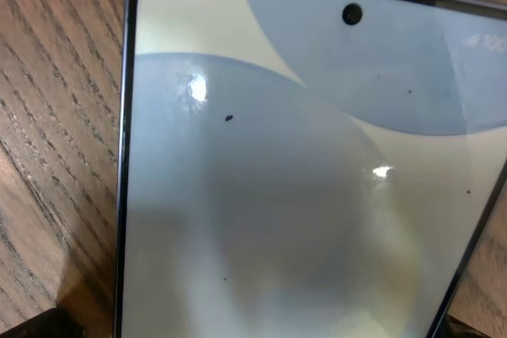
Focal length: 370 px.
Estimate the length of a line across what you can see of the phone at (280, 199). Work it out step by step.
Real size ≈ 8.5 cm
Edge pixels: (119, 199), (497, 199)
Size in the image = 497 − 119 = 378 px
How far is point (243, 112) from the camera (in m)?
0.07
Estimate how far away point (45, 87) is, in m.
0.07
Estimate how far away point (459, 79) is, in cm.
6.9
